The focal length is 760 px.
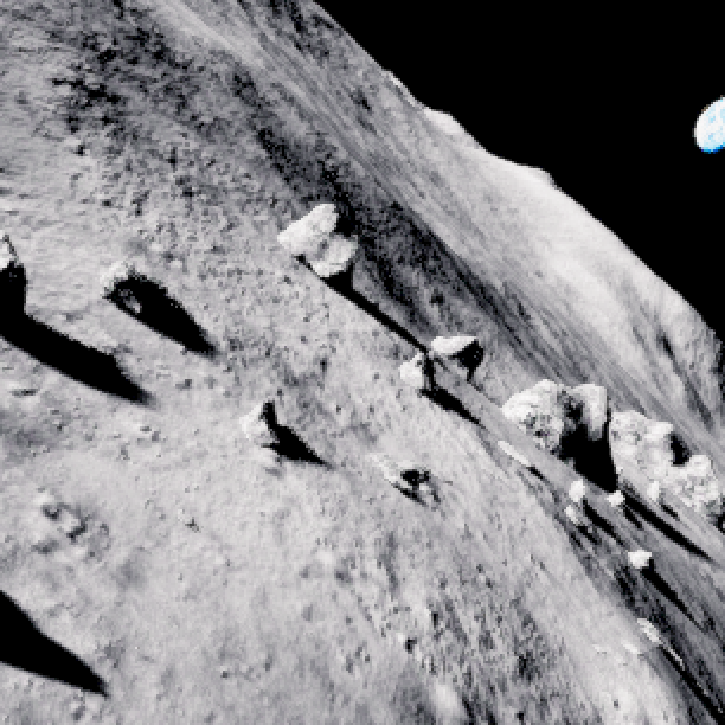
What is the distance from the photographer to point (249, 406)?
28231mm

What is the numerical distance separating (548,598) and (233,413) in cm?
1464

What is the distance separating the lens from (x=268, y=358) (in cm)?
3428

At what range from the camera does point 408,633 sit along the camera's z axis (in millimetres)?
20547

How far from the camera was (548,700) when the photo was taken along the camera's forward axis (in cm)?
2393

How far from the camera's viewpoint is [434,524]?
98.3 ft

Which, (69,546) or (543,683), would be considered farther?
(543,683)

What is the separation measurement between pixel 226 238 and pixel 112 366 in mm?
25764

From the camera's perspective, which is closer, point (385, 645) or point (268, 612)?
point (268, 612)

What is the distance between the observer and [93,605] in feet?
41.3

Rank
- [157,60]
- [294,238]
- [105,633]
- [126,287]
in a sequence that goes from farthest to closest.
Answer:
1. [157,60]
2. [294,238]
3. [126,287]
4. [105,633]

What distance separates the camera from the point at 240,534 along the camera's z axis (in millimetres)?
18926

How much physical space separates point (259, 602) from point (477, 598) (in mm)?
11685

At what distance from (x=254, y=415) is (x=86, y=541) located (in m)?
11.9

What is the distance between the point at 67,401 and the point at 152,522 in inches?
184

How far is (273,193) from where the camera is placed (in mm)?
67710

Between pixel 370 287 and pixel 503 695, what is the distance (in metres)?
51.2

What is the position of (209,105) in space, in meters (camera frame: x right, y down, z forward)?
(-15.07, -25.08, 71.19)

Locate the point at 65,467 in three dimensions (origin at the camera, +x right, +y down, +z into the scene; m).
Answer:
(-6.58, 2.30, 16.02)

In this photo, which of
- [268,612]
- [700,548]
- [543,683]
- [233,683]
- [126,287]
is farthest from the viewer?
[700,548]

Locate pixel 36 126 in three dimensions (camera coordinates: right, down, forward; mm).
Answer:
(-18011, -13031, 39091)

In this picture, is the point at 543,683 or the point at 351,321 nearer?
the point at 543,683

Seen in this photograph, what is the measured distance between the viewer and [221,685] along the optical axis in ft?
43.2
